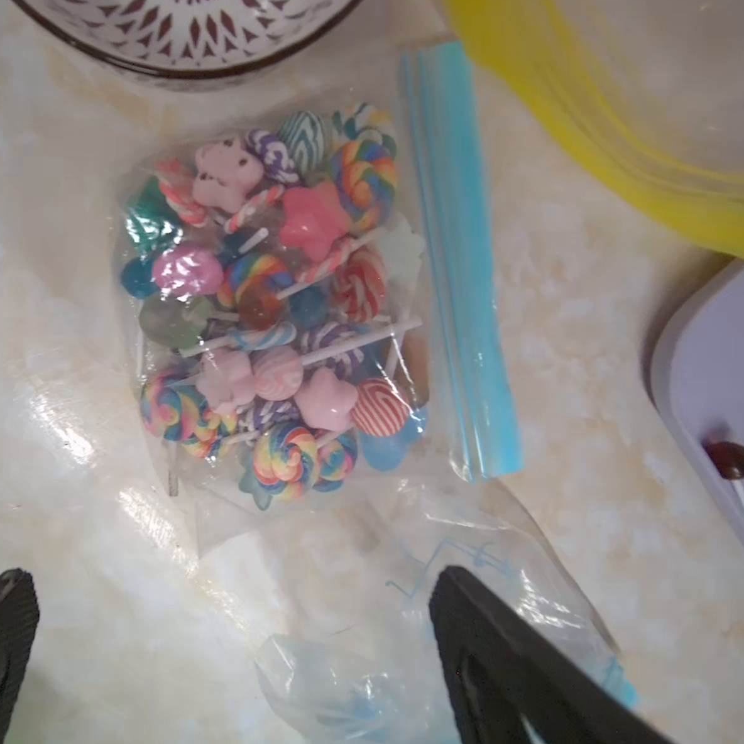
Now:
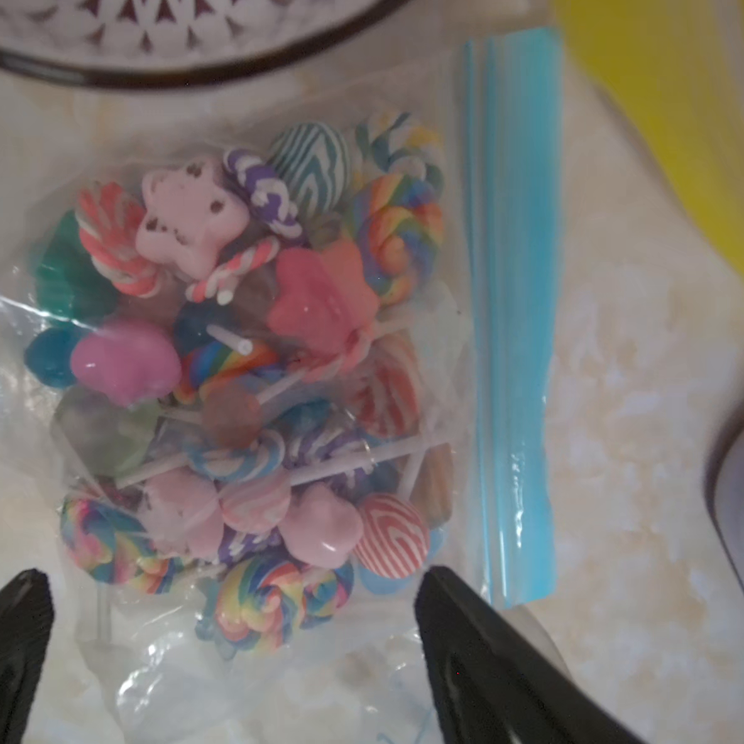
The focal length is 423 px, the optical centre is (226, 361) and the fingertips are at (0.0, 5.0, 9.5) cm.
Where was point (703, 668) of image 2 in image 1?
[674, 547]
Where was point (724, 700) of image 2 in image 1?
[701, 579]
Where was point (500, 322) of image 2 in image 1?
[450, 243]
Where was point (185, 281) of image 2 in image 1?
[224, 221]
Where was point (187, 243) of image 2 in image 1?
[225, 185]
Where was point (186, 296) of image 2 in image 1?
[225, 230]
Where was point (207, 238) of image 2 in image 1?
[237, 183]
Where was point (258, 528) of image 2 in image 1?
[280, 392]
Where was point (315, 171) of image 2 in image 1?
[304, 139]
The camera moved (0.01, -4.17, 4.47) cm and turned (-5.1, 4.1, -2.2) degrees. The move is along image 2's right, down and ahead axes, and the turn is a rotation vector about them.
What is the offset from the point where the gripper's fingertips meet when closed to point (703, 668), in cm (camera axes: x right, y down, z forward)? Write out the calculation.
Same point in image 1: (674, 547)
Lens distortion: small
Without the rotation = (674, 547) rotated by (5.1, -4.1, 2.2) degrees = (595, 508)
Parallax in y = 508 − 668 = -160 px
Pixels from centre = 508 − 361 = 147 px
Depth = (focal length × move down − pixels from centre × move ahead) / parallax = (423 × (-4.17) − 147 × 4.47) / (-160) = (-1763.91 − 657.09) / (-160) = -2421 / (-160) = 15.1 cm
Right of the camera ≈ 17.1 cm
Down from the camera ≈ 10.4 cm
From the fingertips = (right, down, depth) − fingertips = (17.1, 10.4, 15.1) − (0.0, 5.0, 9.5) = (17.1, 5.4, 5.6) cm
Between the fingers? no
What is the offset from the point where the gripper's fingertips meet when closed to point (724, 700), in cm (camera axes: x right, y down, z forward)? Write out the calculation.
Same point in image 1: (701, 579)
Lens distortion: small
Without the rotation = (701, 579) rotated by (5.1, -4.1, 2.2) degrees = (614, 535)
Parallax in y = 535 − 700 = -165 px
Pixels from centre = 535 − 361 = 174 px
Depth = (focal length × move down − pixels from centre × move ahead) / parallax = (423 × (-4.17) − 174 × 4.47) / (-165) = (-1763.91 − 777.78) / (-165) = -2541.69 / (-165) = 15.4 cm
Right of the camera ≈ 18.2 cm
Down from the camera ≈ 11.7 cm
From the fingertips = (right, down, depth) − fingertips = (18.2, 11.7, 15.4) − (0.0, 5.0, 9.5) = (18.2, 6.7, 5.9) cm
Between the fingers? no
